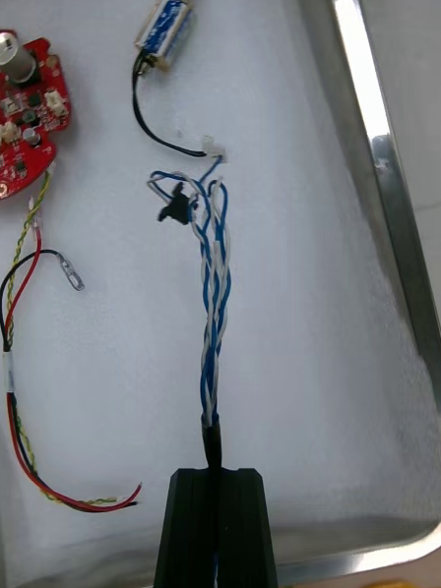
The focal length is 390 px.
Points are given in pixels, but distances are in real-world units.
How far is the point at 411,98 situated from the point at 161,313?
0.17 meters

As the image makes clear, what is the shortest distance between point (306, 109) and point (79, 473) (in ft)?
0.75

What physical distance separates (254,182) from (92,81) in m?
0.10

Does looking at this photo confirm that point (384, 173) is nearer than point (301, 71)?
Yes

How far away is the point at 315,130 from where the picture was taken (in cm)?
19.2

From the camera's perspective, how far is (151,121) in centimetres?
19.7

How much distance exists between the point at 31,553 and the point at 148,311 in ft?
0.49

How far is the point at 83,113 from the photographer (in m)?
0.20

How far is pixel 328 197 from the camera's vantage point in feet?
0.64

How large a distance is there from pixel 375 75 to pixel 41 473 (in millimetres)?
261

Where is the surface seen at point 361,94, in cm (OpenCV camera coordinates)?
(6.1, -8.6, 16.6)

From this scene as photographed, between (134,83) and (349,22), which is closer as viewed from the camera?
(349,22)

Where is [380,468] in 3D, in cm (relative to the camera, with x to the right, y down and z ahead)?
(8.4, 9.1, 20.3)

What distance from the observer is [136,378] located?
20.8 cm

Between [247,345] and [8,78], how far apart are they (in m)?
0.18

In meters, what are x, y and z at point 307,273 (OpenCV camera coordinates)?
(0.044, -0.010, 0.198)

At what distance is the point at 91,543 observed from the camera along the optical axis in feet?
0.70

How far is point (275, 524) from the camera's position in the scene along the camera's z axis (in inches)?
8.02

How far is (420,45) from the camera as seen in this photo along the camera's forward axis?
190 mm

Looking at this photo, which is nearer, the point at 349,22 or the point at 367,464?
the point at 349,22

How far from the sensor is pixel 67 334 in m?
0.21
